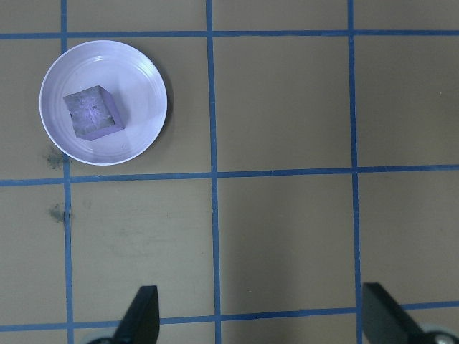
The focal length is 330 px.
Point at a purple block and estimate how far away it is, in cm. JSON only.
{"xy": [95, 114], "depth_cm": 48.5}
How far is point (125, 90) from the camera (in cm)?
54.7
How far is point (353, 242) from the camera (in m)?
0.56
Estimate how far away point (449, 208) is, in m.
0.57
